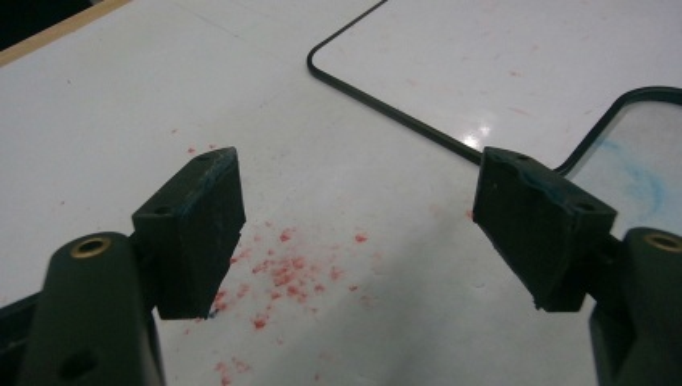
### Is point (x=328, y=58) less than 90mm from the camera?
no

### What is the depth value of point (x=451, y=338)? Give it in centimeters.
It's 12cm away.

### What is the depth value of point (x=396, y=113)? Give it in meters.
0.18m or so.

